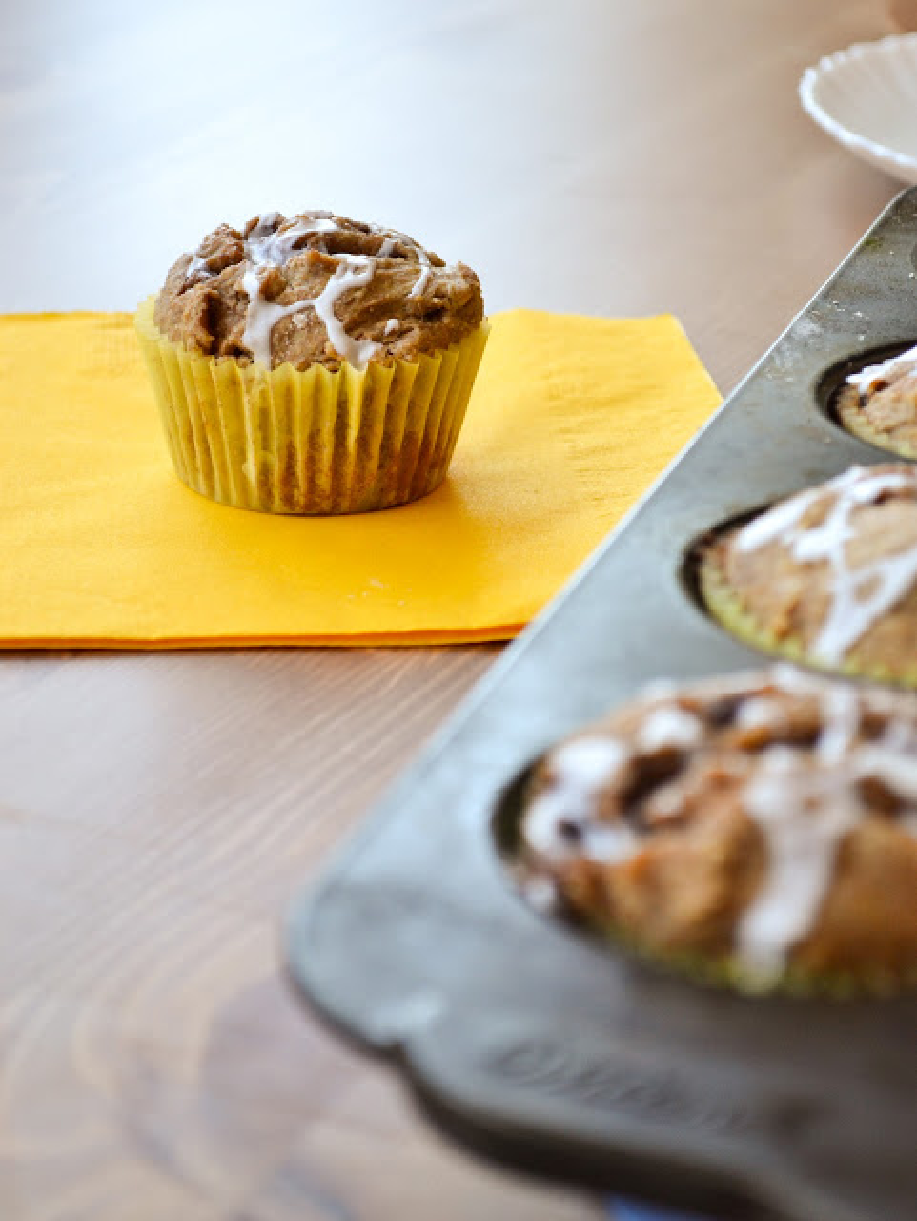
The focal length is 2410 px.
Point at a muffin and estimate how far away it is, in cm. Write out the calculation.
Location: (313, 365)
Opposite edges: (149, 365), (477, 365)
Apparent span = 477 − 149 = 328 px
Physical span ≈ 6.6 cm
Depth = focal length × physical span / apparent span = 2410 × 6.6 / 328 = 48.5 cm
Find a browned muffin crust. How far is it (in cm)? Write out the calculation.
Location: (307, 269)
Opposite edges: (163, 289), (479, 296)
Apparent span = √((479 − 163)² + (296 − 289)²) = 316 px
Physical span ≈ 6.4 cm
Depth = focal length × physical span / apparent span = 2410 × 6.4 / 316 = 48.8 cm
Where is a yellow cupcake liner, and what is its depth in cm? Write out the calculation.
Location: (311, 424)
Opposite edges: (163, 420), (460, 428)
Apparent span = √((460 − 163)² + (428 − 420)²) = 297 px
Physical span ≈ 6.0 cm
Depth = focal length × physical span / apparent span = 2410 × 6.0 / 297 = 48.7 cm
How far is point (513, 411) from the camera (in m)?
0.546
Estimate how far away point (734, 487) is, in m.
0.428
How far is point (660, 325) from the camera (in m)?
0.587
